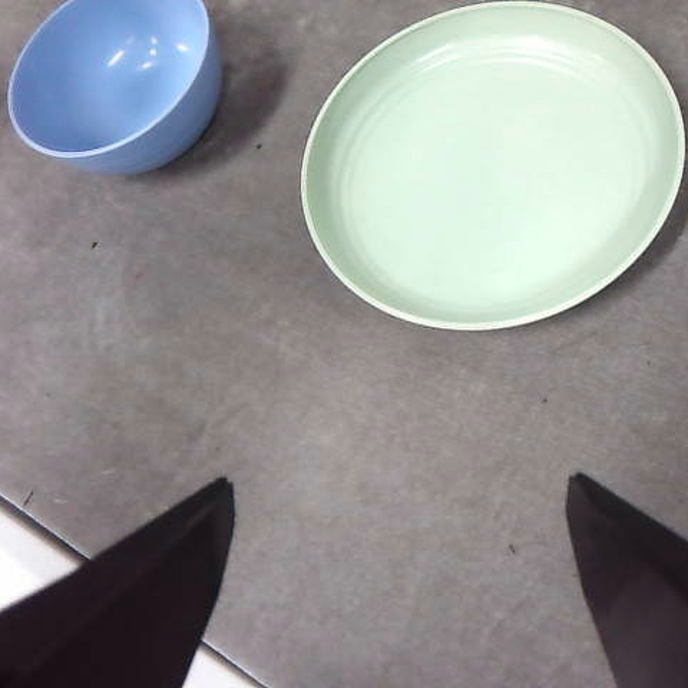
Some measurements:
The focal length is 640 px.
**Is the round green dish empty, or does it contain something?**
The round green dish is empty.

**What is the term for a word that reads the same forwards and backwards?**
Such a word is called a palindrome.

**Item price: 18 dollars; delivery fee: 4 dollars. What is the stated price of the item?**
18 dollars

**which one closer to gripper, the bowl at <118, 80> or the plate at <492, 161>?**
The plate.

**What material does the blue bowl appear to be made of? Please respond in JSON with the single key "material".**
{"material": "plastic"}

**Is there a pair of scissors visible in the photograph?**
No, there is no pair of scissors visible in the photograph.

